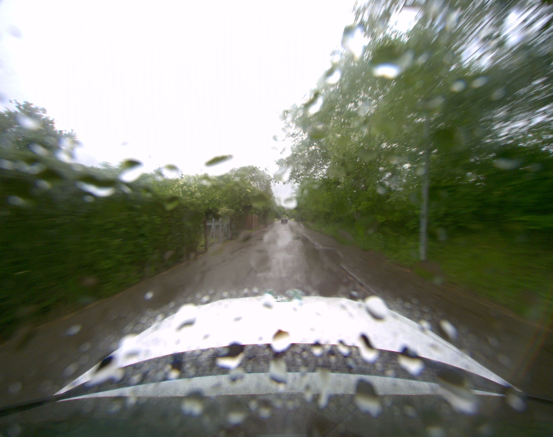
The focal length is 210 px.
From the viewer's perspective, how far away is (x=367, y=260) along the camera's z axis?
6804 millimetres

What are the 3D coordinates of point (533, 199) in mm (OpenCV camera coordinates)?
(4260, -293, 3477)

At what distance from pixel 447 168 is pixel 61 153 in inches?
306

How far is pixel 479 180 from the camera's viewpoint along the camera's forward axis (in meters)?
4.20

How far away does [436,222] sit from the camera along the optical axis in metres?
5.63

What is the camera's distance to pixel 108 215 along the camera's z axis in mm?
3970

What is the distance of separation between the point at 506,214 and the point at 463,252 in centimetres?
124

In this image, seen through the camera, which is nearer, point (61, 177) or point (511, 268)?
point (61, 177)

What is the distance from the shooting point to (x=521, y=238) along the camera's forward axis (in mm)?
3802

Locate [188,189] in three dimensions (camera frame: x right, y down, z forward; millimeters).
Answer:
(-6878, -2040, 15479)

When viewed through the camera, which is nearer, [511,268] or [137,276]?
[511,268]

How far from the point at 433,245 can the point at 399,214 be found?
1597 millimetres

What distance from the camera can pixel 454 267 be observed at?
171 inches

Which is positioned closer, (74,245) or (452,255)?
(74,245)

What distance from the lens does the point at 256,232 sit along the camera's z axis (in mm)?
21393

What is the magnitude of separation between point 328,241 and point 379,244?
4.83m

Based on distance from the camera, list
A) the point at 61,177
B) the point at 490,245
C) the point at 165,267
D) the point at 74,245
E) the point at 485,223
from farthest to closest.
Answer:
the point at 165,267, the point at 485,223, the point at 490,245, the point at 74,245, the point at 61,177

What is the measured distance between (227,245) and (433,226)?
29.9ft

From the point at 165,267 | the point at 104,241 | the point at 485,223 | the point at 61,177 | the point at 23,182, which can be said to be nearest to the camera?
the point at 23,182

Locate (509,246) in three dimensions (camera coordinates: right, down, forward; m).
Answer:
(4.30, 0.54, 3.87)

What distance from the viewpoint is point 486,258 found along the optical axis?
4041 millimetres

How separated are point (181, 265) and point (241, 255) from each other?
242 centimetres

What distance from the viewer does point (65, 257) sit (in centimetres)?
320
